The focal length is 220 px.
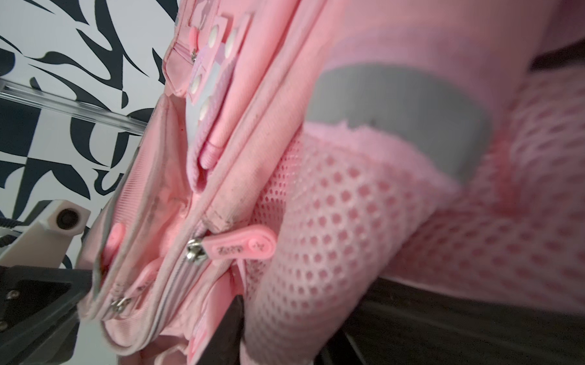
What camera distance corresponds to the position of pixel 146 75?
471mm

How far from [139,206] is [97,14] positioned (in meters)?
0.414

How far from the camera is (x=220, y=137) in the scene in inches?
3.71

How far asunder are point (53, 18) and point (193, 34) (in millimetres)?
380

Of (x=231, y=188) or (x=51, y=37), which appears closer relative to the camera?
(x=231, y=188)

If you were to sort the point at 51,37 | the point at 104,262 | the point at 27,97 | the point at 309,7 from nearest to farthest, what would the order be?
the point at 309,7
the point at 104,262
the point at 51,37
the point at 27,97

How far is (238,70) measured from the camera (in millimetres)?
88

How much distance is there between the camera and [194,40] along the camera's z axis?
0.195 metres

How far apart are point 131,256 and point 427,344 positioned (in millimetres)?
159

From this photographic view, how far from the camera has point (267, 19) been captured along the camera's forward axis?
0.076m

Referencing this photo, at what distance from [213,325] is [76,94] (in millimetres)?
747

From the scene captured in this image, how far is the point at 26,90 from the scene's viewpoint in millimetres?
513

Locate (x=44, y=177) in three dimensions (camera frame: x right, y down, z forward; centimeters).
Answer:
(-64.6, -1.3, 53.2)

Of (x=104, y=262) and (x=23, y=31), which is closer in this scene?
(x=104, y=262)

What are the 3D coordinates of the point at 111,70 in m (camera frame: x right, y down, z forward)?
(-0.405, -0.236, 0.463)

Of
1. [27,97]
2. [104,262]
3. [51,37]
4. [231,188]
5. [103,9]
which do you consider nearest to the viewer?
[231,188]

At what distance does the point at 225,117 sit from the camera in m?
0.092

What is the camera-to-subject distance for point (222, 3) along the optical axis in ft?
0.477

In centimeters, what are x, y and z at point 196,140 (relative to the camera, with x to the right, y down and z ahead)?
(-4.7, -1.9, 10.3)

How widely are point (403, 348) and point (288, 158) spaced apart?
0.073 m

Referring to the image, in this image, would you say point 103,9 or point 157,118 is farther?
point 103,9

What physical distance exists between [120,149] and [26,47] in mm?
286

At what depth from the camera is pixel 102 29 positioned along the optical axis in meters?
0.367
